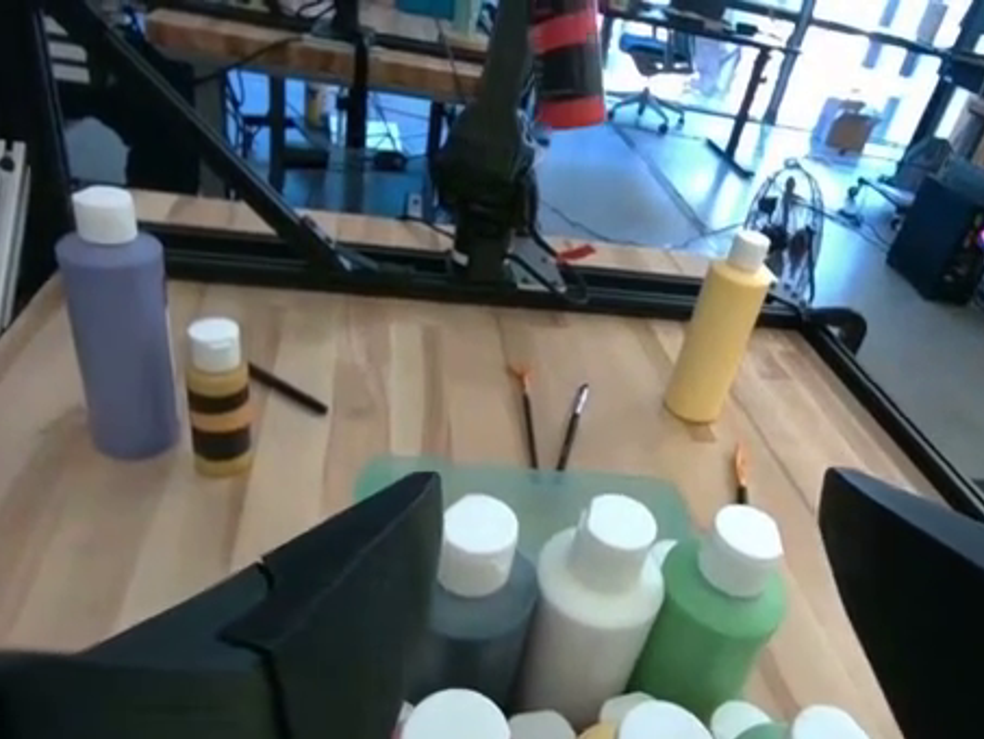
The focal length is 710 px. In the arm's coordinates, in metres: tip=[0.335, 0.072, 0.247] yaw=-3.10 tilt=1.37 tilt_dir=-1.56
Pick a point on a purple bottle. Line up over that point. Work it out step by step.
Purple bottle: pixel (105, 253)
Going straight down, the gripper lands: below the image
Error right in the image: about -0.249 m
Error up in the image: about 0.268 m
Image right, in the arm's axes = (cos(yaw), sin(yaw)) = (cos(-3.10), sin(-3.10)) = (-0.999, -0.042)
Image up, in the arm's axes = (-sin(yaw), cos(yaw)) = (0.042, -0.999)
Move = error right * image right + error up * image up = -0.249 * (-0.999, -0.042) + 0.268 * (0.042, -0.999) = (0.260, -0.257) m
Target = tip + move = (0.335, 0.072) + (0.260, -0.257) = (0.595, -0.185) m
Length of the move = sqrt(0.260^2 + (-0.257)^2) = 0.366 m
Lined up before the move (within 0.02 m)? 0.366 >= 0.02, so no
